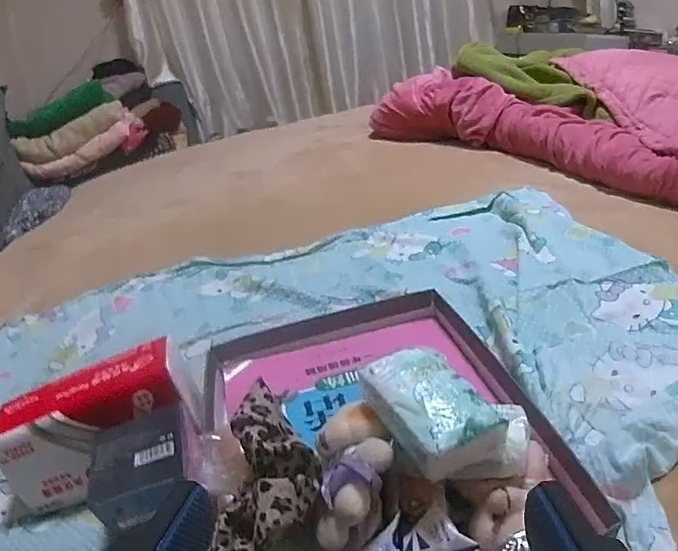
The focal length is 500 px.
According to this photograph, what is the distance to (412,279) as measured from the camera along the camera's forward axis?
1.922 ft

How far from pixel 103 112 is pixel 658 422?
2104mm

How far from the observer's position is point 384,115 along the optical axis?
1.273 meters

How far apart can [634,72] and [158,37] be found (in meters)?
2.495

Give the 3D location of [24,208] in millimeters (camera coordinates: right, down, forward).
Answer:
(-1077, -270, 1487)

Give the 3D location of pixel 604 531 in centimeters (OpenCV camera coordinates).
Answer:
(15.2, 14.2, 23.2)

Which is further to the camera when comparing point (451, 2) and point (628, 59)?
point (451, 2)

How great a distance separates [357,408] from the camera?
28.9 cm

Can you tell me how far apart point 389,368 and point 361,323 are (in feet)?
0.683

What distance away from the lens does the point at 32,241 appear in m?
1.182

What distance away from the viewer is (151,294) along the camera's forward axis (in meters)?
0.688

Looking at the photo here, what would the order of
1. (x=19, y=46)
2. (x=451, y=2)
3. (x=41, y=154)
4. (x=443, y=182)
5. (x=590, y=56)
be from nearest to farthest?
(x=443, y=182) < (x=590, y=56) < (x=41, y=154) < (x=19, y=46) < (x=451, y=2)

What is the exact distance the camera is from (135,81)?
2.384 meters

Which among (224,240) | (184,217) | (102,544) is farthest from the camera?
(184,217)

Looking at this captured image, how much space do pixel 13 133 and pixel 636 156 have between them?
214.7cm

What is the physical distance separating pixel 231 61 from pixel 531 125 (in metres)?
2.273

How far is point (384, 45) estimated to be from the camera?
114.62 inches

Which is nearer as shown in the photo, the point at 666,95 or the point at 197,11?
the point at 666,95

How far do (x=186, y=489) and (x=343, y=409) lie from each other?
0.629 ft

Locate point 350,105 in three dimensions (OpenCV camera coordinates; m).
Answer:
(0.061, -1.060, 3.013)

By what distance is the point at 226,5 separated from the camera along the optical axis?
8.443 feet

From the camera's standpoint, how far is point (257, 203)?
0.975m

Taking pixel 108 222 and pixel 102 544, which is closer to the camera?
pixel 102 544
